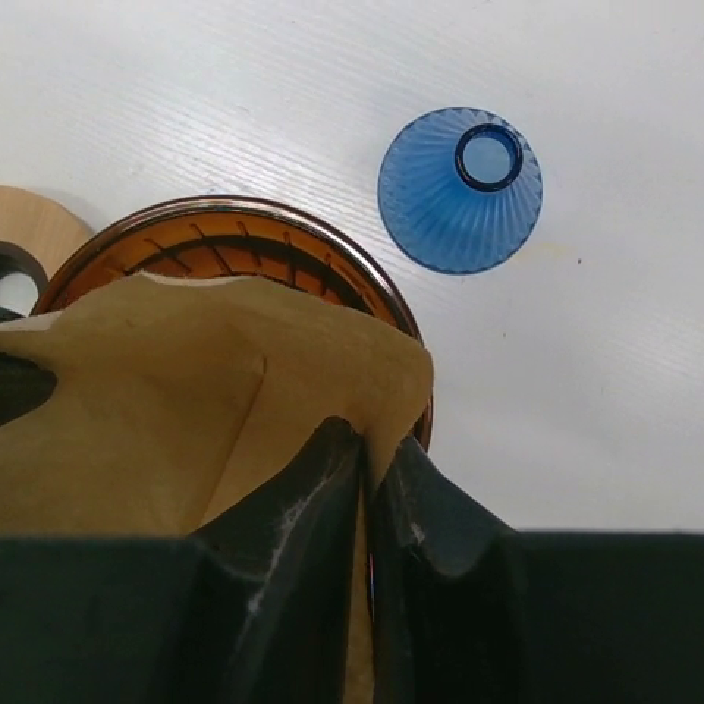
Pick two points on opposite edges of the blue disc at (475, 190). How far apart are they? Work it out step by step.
Actual span ~ 9.3 cm
Edges: (379, 190), (541, 190)
Apparent span = 541 - 379 = 162 px
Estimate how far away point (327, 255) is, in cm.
16.0
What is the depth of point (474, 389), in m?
0.371
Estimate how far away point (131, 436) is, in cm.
14.5
